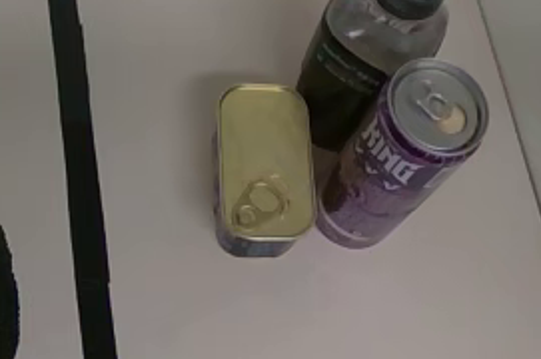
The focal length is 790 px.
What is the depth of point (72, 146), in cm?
49.0
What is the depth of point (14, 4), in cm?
51.4
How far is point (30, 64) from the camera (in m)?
0.502
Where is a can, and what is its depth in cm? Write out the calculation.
Position in the image: (424, 126)
Endpoints: (358, 130), (440, 183)
Size in pixels = sqrt((440 - 358)^2 + (183 - 130)^2) = 98 px
Actual size ≈ 5.1 cm
Distance = focal length * actual size / size in pixels = 790 * 5.1 / 98 = 41.1 cm
